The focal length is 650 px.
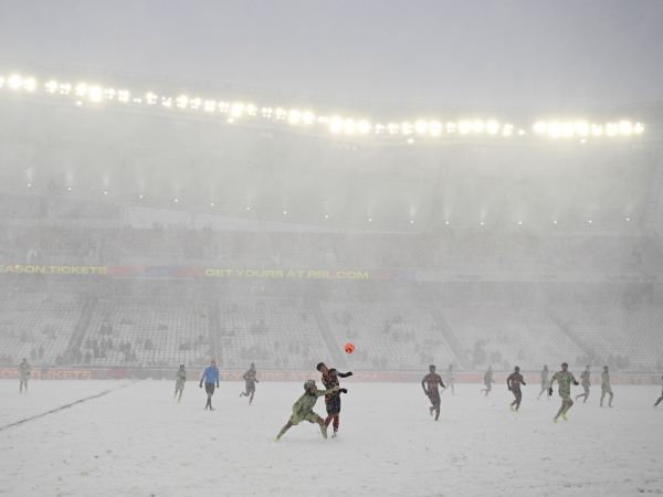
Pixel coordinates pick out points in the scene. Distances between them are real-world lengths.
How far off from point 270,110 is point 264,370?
70.2 feet

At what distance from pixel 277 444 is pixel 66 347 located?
1165 inches

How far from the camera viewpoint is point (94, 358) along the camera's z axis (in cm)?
3759

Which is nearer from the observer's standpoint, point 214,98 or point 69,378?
point 69,378

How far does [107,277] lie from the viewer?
46791 millimetres

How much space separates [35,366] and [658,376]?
36.7 m

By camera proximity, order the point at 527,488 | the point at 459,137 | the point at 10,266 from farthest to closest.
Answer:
the point at 459,137
the point at 10,266
the point at 527,488

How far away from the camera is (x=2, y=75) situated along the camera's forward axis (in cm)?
4447

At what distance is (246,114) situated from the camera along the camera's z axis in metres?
48.8

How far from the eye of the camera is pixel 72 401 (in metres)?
21.6

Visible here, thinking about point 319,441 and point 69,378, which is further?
point 69,378

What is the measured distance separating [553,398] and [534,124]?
28.9 m

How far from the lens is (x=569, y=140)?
51.3 metres

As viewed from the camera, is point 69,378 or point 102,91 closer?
point 69,378

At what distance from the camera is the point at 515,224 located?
55.5 m

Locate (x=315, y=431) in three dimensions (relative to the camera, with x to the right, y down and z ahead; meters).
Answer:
(-0.39, 4.41, 15.57)

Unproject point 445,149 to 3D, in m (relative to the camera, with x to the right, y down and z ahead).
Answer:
(9.09, -7.88, 52.00)

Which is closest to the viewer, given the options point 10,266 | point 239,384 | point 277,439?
point 277,439

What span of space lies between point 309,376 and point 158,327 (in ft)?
37.7

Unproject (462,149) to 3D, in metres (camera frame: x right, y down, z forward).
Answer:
(10.36, -7.85, 51.84)

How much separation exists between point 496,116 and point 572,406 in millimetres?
32970

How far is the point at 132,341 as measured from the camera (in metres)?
40.1

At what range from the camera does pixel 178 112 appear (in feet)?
155
